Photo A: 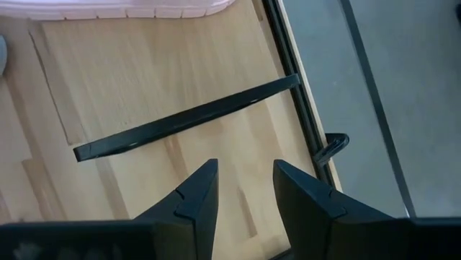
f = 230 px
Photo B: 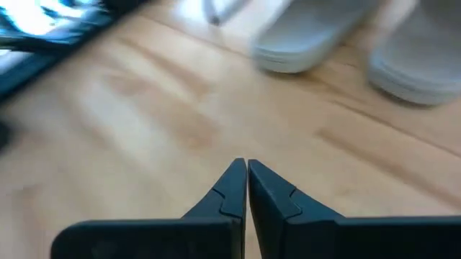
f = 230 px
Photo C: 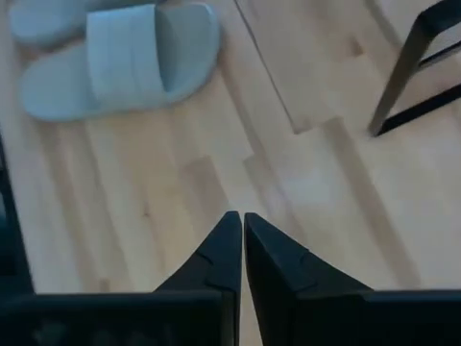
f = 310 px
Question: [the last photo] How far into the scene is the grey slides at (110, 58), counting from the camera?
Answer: 294 millimeters or so.

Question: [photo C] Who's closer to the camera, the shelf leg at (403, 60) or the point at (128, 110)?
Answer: Pretty sure it's the shelf leg at (403, 60).

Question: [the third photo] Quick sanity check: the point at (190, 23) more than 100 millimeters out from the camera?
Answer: yes

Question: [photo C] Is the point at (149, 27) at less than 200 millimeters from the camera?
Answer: no

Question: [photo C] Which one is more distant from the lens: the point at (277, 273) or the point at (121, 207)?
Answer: The point at (121, 207) is farther.

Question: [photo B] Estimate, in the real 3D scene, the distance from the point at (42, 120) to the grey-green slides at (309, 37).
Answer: Around 365 millimeters.

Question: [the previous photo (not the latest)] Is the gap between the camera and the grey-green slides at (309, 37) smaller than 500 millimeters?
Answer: yes

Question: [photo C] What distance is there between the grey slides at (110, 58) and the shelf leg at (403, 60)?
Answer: Around 252 millimeters.

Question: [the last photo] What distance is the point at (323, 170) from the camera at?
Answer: I'd estimate 294 millimeters.

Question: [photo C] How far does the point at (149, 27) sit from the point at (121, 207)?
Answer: Looks like 194 millimeters.

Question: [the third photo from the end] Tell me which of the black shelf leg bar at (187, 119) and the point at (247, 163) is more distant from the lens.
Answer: The farther one is the point at (247, 163).

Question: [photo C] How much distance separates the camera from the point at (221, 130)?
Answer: Around 328 millimeters.

